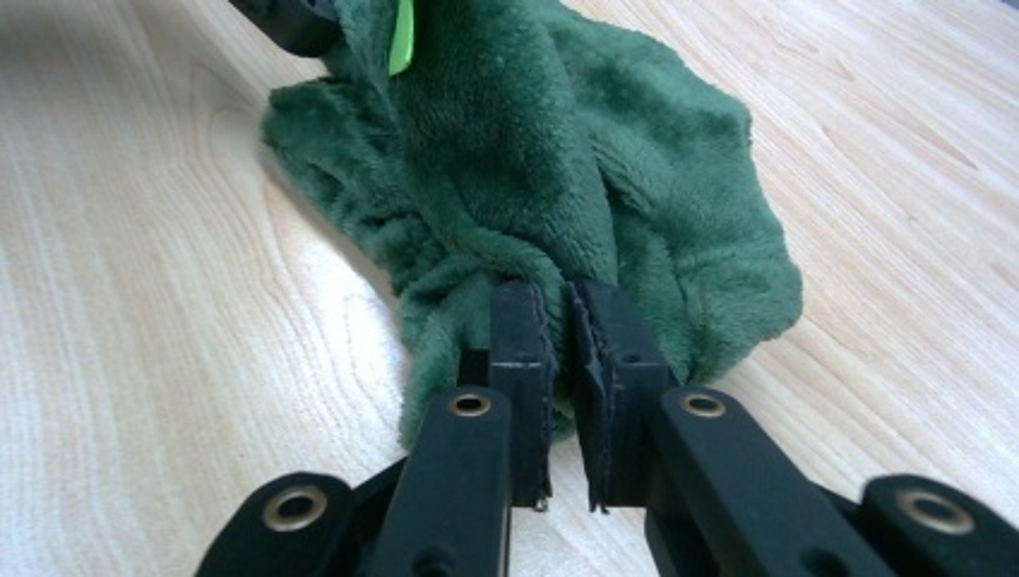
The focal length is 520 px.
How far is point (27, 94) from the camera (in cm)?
18.6
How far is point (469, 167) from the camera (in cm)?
11.3
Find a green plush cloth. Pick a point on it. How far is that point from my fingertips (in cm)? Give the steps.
Where the fingertips would meet: pixel (550, 318), depth ≈ 11.2 cm
Green plush cloth: pixel (539, 162), depth ≈ 10.0 cm
Forward = object depth - fingertip depth = 10.0 - 11.2 = -1.2 cm
Right of the fingertips ≈ -0.3 cm
Down from the fingertips ≈ -3.0 cm
Distance = sqrt(forward^2 + right^2 + down^2) = sqrt((-1.2)^2 + (-0.3)^2 + (-3.0)^2) = 3.2 cm
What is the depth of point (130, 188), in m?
0.171
